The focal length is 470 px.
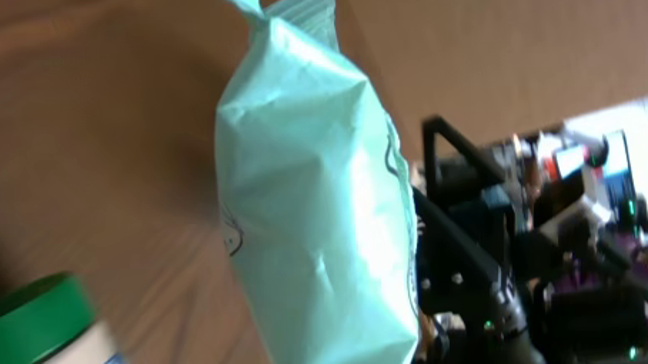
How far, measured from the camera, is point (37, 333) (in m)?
0.185

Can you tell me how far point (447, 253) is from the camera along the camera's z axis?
268 millimetres

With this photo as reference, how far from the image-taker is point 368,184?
6.5cm

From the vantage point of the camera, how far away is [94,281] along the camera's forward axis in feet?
0.914

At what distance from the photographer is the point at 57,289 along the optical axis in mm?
200

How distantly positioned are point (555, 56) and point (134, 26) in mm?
669

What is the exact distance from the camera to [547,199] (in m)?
0.305

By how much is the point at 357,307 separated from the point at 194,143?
0.348 m

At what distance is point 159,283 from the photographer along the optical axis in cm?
32.1

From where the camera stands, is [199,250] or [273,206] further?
[199,250]

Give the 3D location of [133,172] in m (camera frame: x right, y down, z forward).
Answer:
(-0.133, -0.007, 0.325)

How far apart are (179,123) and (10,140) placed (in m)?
0.135

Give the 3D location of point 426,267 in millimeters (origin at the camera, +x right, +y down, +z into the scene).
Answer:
(62, 52, 278)

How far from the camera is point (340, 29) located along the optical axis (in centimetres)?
74.2

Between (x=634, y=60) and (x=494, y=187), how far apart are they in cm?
57.6

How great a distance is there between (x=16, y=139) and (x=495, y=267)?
0.923 ft

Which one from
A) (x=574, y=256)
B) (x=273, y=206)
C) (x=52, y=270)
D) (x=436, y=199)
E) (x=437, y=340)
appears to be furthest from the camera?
(x=437, y=340)

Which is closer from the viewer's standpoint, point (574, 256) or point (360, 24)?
point (574, 256)

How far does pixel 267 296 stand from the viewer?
0.209 ft

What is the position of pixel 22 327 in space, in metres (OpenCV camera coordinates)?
(-0.120, 0.058, 0.180)

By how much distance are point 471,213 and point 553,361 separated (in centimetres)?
12.4

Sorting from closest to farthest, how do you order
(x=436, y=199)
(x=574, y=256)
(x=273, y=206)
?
(x=273, y=206) < (x=574, y=256) < (x=436, y=199)

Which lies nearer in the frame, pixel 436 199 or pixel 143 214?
pixel 143 214
